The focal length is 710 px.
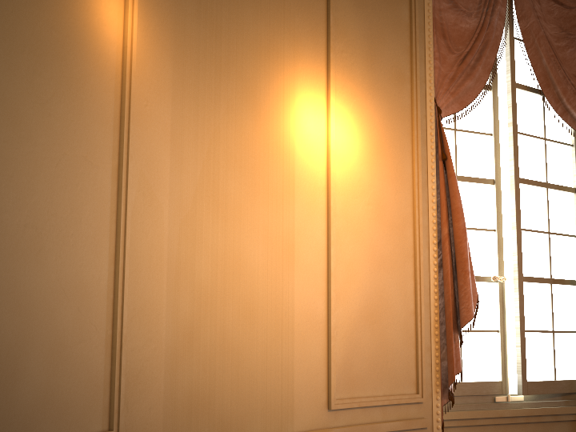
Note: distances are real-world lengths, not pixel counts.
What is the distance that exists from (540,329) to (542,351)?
14 centimetres

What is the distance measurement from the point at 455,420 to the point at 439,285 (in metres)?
0.82

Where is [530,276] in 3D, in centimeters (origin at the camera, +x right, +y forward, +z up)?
(151, 435, -38)

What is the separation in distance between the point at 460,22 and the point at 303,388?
2.41m

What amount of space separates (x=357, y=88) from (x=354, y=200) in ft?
1.96

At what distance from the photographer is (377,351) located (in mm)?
3564

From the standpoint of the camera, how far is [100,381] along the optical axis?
212 centimetres

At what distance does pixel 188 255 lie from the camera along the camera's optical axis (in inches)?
103

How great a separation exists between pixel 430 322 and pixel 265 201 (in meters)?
1.31

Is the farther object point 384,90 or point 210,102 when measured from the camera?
point 384,90

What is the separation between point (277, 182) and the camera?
10.4 ft

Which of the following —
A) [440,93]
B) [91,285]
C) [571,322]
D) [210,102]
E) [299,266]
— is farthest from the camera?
[571,322]

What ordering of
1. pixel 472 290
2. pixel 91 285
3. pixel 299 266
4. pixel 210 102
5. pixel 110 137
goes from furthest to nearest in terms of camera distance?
pixel 472 290, pixel 299 266, pixel 210 102, pixel 110 137, pixel 91 285

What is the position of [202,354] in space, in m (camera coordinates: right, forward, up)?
(-0.32, 2.65, -0.52)

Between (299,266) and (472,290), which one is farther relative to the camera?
(472,290)

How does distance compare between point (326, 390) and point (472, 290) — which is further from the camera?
point (472, 290)

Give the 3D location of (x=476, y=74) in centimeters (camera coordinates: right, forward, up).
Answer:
(112, 423, 84)

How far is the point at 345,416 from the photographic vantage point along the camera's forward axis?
3352 mm

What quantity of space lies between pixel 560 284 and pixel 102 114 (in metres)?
3.31

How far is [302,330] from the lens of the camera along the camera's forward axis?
3.20m

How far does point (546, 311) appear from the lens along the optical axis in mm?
4377

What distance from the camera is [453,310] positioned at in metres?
3.84

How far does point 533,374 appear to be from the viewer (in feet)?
13.9
